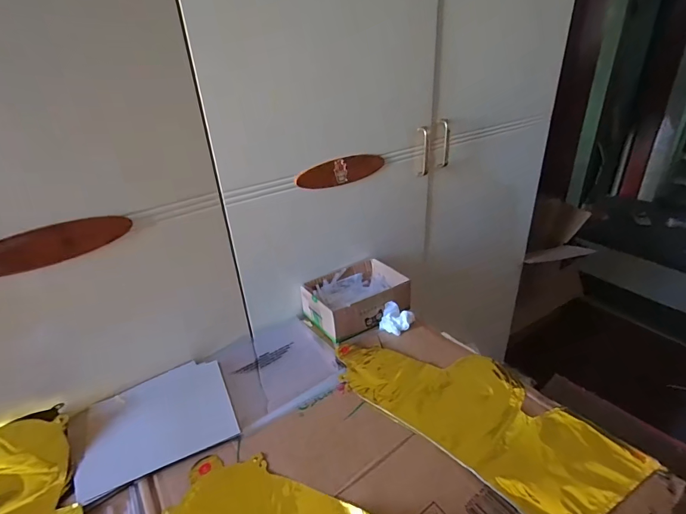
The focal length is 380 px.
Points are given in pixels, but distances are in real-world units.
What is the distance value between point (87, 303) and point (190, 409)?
22.7 centimetres

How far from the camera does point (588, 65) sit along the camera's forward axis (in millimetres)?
2058

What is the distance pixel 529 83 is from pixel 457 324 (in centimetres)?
82.7

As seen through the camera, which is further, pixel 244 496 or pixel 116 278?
pixel 116 278

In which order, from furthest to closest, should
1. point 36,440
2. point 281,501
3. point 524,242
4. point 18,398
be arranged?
point 524,242, point 18,398, point 36,440, point 281,501

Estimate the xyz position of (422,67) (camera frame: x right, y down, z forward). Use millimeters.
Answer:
(153, -363, 731)

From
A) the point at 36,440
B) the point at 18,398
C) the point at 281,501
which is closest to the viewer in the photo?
the point at 281,501

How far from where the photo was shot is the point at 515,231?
4.269 ft

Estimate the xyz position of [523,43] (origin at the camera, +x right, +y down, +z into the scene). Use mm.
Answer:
(530, -627, 1119)

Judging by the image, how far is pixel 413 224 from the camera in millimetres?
859

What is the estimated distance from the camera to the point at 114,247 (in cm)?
58.7

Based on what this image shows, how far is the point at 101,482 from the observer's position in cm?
47.8

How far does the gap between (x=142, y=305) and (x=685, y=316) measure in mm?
2463

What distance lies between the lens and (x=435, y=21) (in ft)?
2.330

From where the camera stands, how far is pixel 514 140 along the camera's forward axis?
4.054 ft

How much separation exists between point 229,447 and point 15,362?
341 mm

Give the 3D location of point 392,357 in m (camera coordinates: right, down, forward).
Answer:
(0.085, 0.171, 0.646)

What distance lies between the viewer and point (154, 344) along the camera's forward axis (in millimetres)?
630

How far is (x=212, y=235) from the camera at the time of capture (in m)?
0.680

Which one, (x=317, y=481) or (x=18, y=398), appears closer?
(x=317, y=481)

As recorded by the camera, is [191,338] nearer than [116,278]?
No

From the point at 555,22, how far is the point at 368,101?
689 millimetres

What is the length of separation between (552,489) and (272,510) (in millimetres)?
336
